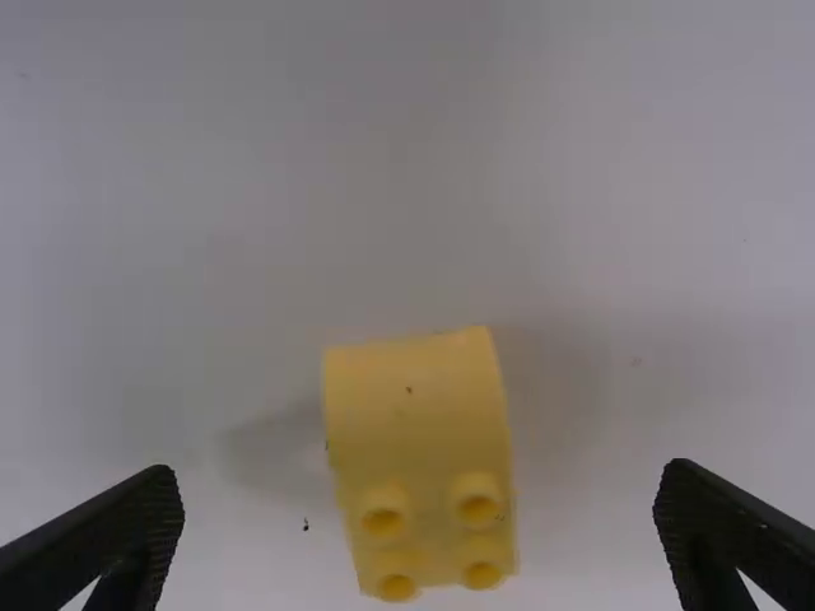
Query: Looking at the wrist feed, should the fingers be moved up or down to point at the yellow studded block at pixel (423, 460)? Answer in JSON.
Result: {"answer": "up"}
